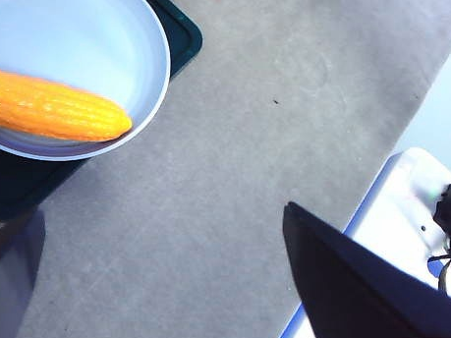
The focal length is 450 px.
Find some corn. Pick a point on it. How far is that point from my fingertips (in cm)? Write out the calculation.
Where the fingertips would meet: at (169, 216), depth: about 12.3 cm
Corn: at (13, 101), depth: about 34.6 cm
Forward = object depth - fingertip depth = 34.6 - 12.3 = 22.3 cm
Right of the fingertips: about -11.9 cm
Down from the fingertips: about -3.6 cm
Distance = sqrt(forward^2 + right^2 + down^2) = sqrt(22.3^2 + (-11.9)^2 + (-3.6)^2) = 25.5 cm
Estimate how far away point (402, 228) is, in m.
0.449
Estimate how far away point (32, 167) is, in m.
0.374
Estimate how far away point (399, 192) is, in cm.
46.6
